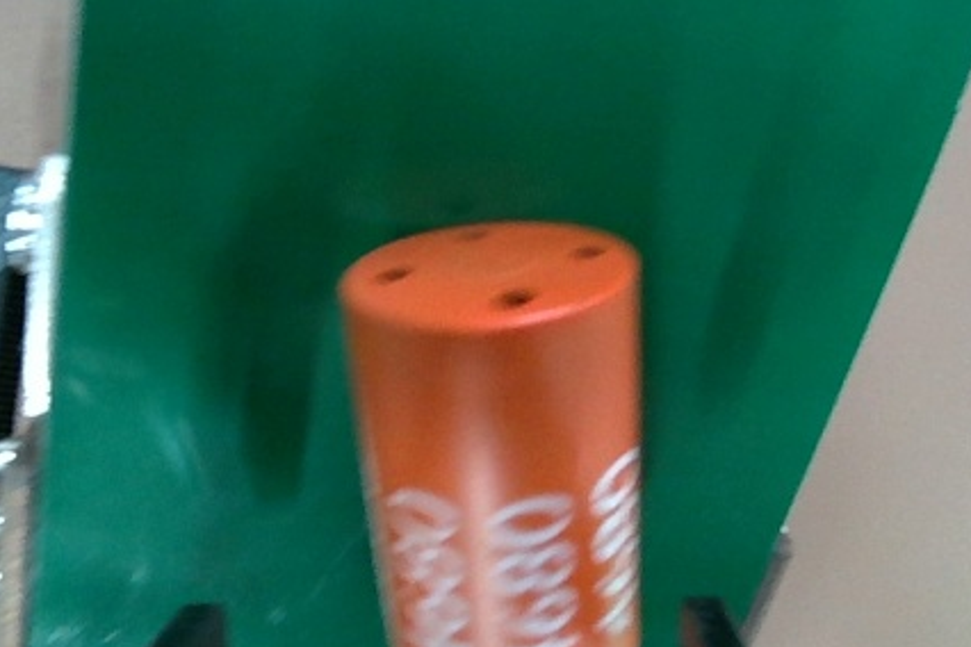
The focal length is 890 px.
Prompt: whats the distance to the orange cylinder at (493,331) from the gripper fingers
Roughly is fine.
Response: Roughly 7 centimeters

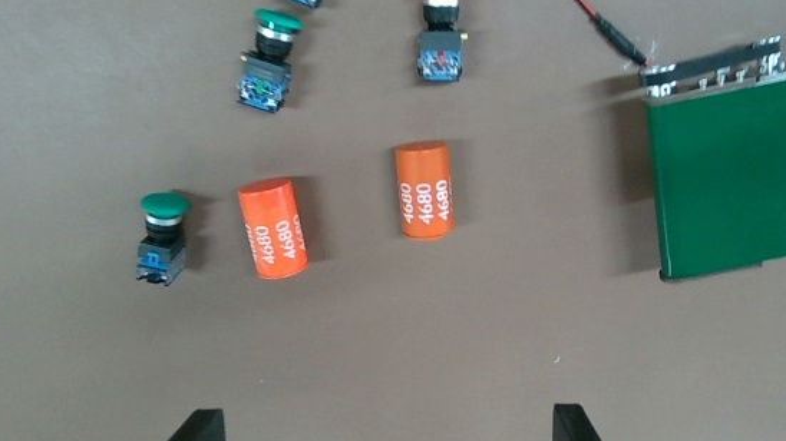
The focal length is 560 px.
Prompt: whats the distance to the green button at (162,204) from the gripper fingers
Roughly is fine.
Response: Roughly 39 centimeters

